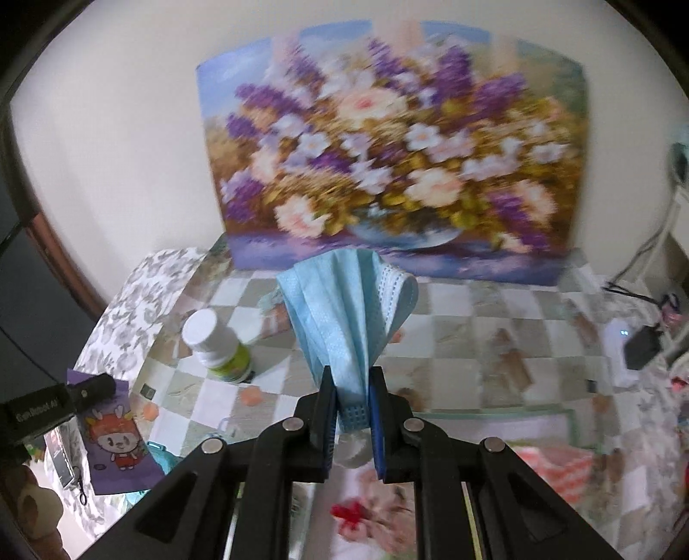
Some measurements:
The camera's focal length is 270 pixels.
camera to the spot at pixel (492, 434) distance pls
Roughly is fine. About 24cm.
The light blue face mask at (345, 302) further away than the spot at pixel (419, 325)? (Y/N) N.
How much distance lies between the spot at pixel (496, 119) and the light blue face mask at (345, 302), point to point? Roughly is fine. About 33cm.
Need depth of the spot at pixel (388, 126) from the camera. Roughly is fine. About 29cm.
Camera distance of the spot at pixel (548, 210)? Roughly is fine. About 29cm.
